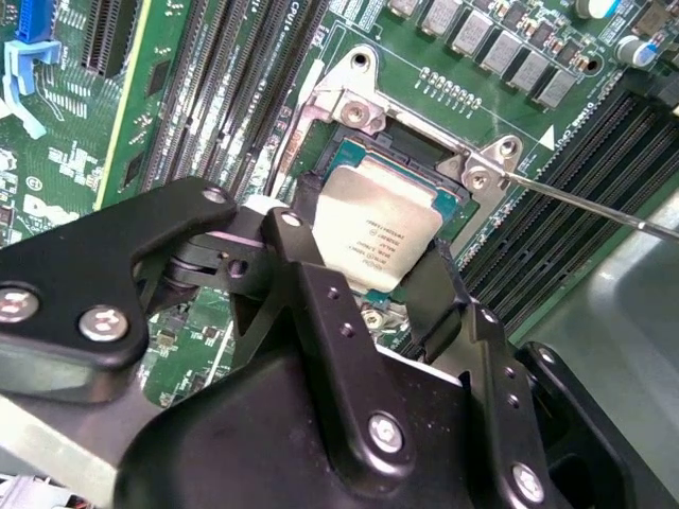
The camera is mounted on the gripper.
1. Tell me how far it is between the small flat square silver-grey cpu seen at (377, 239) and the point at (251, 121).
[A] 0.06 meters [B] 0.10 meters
[A]
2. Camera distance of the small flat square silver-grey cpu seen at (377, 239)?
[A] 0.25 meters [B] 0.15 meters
[B]
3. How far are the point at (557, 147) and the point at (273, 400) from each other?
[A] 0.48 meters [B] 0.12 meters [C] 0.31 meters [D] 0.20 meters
[B]
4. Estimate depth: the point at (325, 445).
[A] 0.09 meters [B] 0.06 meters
[B]
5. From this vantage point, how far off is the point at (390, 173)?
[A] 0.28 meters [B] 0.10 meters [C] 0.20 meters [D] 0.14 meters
[D]
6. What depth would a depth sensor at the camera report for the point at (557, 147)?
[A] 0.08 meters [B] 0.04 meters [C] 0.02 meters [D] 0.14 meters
[D]
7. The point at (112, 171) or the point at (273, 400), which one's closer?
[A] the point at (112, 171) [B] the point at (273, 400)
[B]
